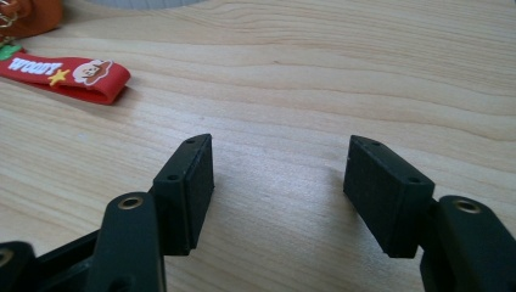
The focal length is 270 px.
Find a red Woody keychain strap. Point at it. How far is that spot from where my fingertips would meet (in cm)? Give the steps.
Where the fingertips would meet: pixel (278, 161), depth ≈ 11.2 cm
Red Woody keychain strap: pixel (87, 79), depth ≈ 11.6 cm
Forward = object depth - fingertip depth = 11.6 - 11.2 = 0.4 cm
Right of the fingertips ≈ -8.4 cm
Down from the fingertips ≈ -3.6 cm
Straight-line distance = √(forward² + right² + down²) = √(0.4² + (-8.4)² + (-3.6)²) = 9.1 cm
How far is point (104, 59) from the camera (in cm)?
14.3
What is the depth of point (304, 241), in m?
0.098
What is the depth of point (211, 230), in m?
0.100
